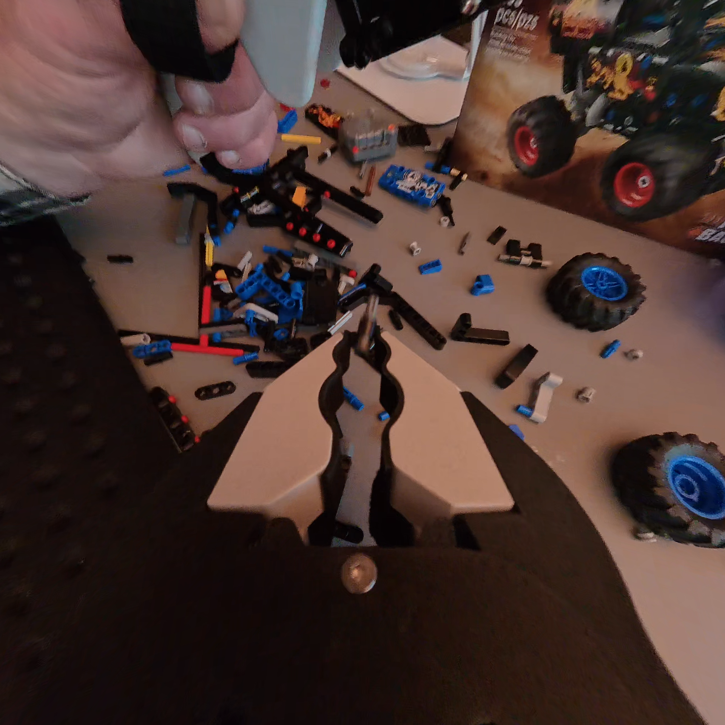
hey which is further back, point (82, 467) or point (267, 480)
Point (82, 467).

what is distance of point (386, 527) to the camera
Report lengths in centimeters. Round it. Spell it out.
Sixteen centimetres.

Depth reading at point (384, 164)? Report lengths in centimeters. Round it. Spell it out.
Thirty centimetres.

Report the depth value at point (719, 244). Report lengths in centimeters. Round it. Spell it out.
Twenty-four centimetres.

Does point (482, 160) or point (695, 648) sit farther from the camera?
Point (482, 160).

